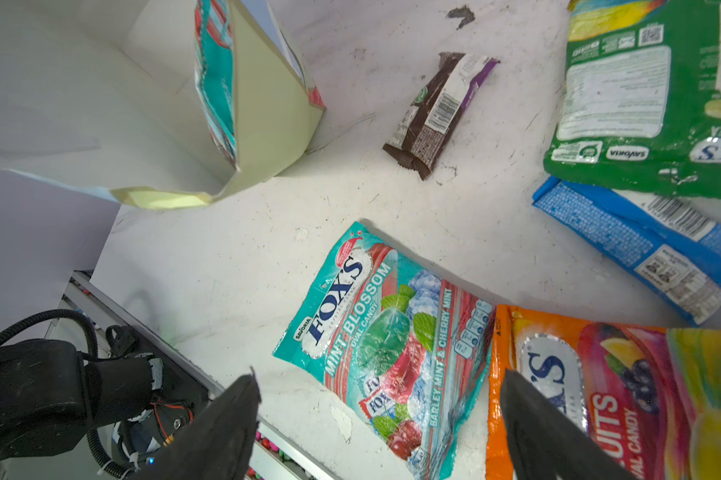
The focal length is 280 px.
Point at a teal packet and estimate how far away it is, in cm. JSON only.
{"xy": [387, 334], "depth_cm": 21.5}
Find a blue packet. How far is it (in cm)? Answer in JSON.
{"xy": [693, 260], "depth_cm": 16.7}
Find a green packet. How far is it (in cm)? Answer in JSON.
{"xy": [668, 124], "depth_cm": 17.8}
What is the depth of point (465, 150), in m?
0.261
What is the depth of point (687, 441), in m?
0.139
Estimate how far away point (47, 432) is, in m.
0.246
